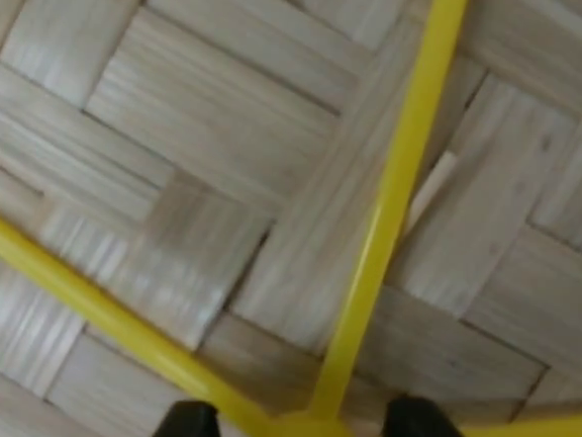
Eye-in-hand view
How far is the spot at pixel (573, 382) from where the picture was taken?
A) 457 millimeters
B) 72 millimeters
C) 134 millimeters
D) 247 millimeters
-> C
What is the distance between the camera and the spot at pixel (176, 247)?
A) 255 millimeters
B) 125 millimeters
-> B
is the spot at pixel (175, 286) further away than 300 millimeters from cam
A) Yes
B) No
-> B
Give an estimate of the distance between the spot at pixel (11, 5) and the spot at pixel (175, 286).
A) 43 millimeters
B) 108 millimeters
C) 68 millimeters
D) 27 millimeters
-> A
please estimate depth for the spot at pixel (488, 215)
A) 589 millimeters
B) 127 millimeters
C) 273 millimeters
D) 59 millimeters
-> B
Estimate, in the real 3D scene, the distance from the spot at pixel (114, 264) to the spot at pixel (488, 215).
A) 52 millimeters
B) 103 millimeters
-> A
